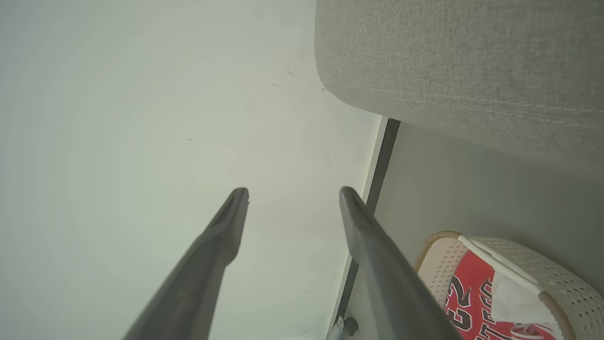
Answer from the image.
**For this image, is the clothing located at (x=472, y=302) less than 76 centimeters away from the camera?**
yes

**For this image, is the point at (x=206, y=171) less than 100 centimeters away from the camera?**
yes

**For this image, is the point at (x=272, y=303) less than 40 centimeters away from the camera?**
no

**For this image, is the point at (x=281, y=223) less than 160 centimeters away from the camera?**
yes

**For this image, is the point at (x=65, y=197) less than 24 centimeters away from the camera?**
no

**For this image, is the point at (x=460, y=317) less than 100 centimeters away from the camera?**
yes

